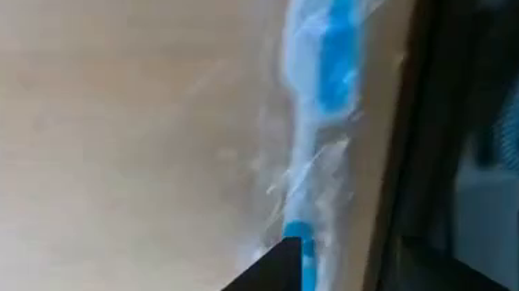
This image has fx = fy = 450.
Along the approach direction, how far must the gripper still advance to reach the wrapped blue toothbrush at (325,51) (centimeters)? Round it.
Roughly 1 centimeter
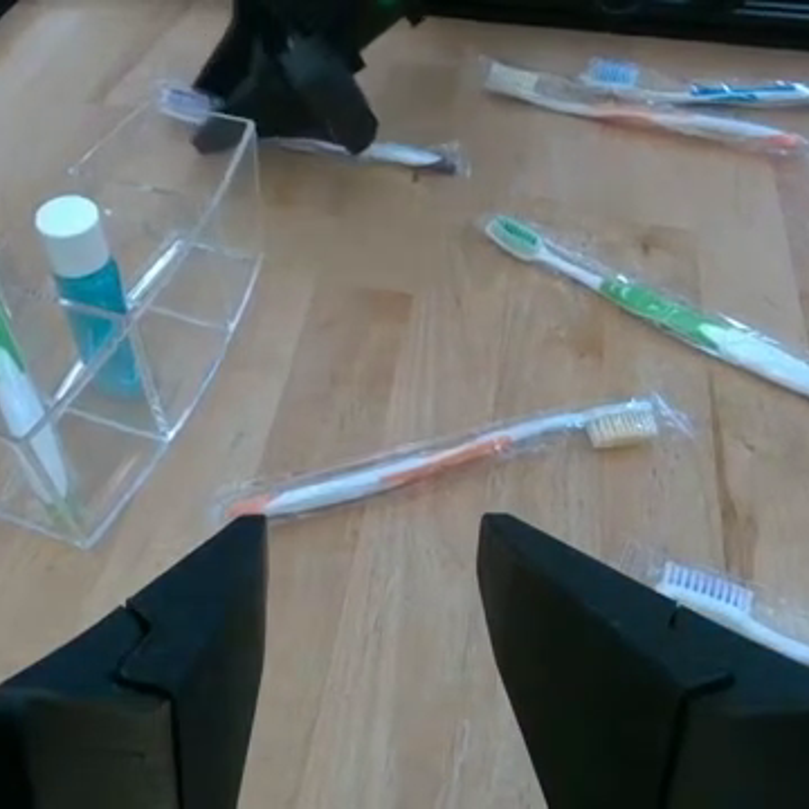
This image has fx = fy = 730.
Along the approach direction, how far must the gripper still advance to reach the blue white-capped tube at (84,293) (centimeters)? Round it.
Roughly 17 centimeters
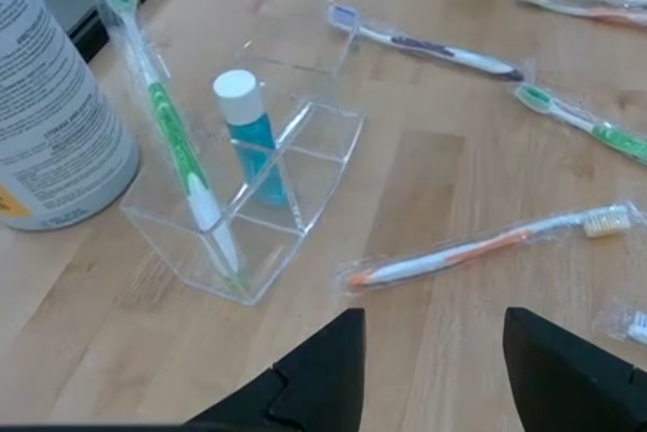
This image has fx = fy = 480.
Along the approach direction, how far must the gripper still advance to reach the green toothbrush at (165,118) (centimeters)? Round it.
Roughly 16 centimeters
